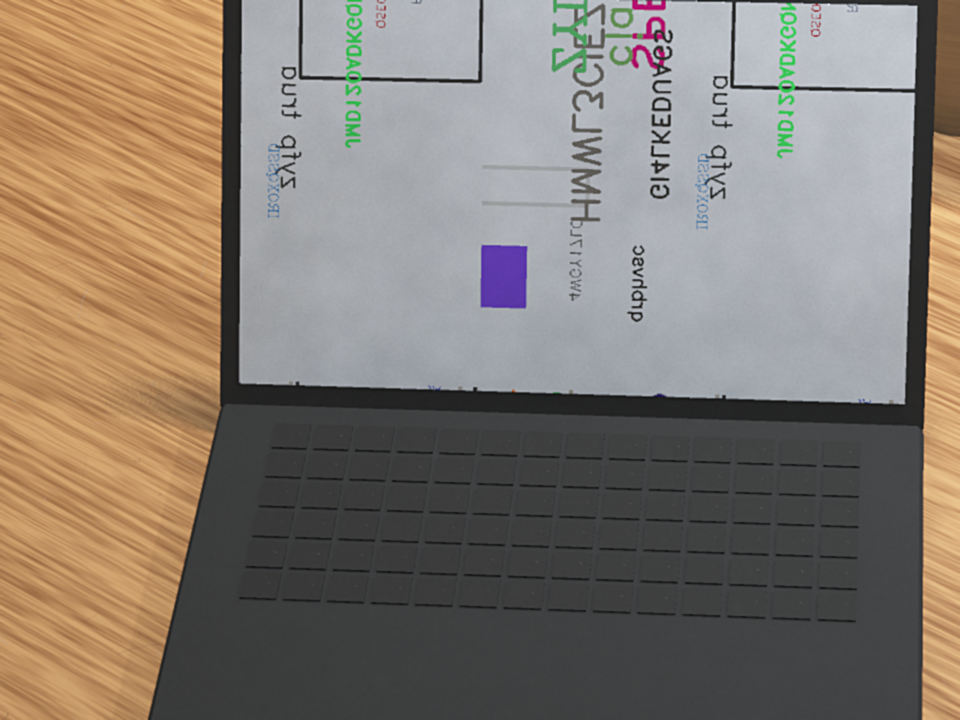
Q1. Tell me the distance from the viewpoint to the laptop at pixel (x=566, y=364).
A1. around 5.1 feet

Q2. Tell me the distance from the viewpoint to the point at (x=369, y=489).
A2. around 5.0 feet

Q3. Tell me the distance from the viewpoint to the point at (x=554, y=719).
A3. around 4.6 feet

